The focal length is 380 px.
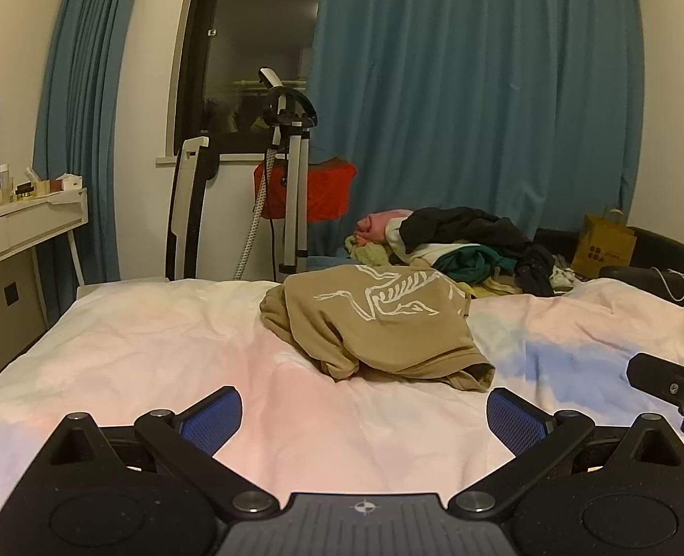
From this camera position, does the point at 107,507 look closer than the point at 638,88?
Yes

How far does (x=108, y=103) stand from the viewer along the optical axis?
1.415 metres

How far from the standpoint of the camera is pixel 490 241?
126.2 centimetres

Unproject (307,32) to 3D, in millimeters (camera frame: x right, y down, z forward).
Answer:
(-187, -1199, 1584)

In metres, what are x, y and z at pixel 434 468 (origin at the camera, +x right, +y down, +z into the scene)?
(0.077, 0.162, 0.289)

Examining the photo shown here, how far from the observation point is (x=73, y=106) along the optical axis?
4.498 ft

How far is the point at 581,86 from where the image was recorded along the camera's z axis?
148.3 cm

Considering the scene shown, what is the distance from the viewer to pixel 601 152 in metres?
1.596

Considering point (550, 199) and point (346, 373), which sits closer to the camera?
point (346, 373)

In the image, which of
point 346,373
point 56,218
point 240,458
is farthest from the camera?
point 56,218

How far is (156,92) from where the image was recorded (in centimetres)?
150.4

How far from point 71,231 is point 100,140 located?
0.439 meters

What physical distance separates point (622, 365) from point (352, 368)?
0.434 m

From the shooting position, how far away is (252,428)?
0.325 m

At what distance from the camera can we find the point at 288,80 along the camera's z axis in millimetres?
1655

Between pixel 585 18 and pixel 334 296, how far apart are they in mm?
2098

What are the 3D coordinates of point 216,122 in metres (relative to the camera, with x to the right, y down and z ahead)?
(-0.626, -0.768, 1.706)

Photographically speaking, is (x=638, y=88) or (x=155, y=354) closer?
(x=155, y=354)

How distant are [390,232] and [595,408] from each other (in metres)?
1.049

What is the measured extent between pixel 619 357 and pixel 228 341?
0.599 metres

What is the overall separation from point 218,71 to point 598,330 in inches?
74.37

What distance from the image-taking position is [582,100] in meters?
1.503

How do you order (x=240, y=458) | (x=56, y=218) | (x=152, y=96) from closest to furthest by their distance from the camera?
(x=240, y=458), (x=56, y=218), (x=152, y=96)
